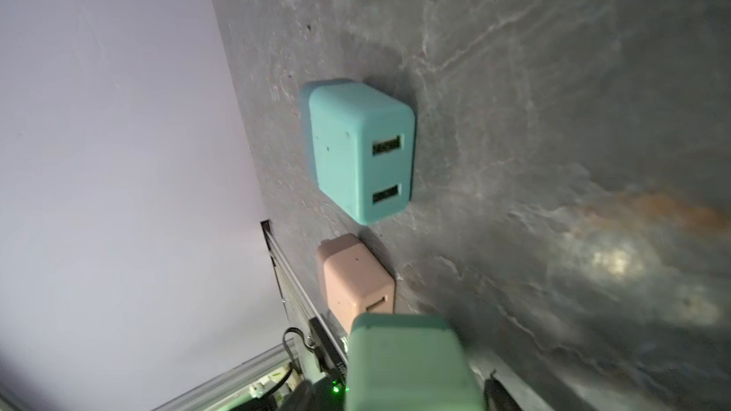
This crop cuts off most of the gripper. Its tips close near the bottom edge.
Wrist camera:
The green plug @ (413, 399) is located 15 millimetres from the end effector's fingertips.
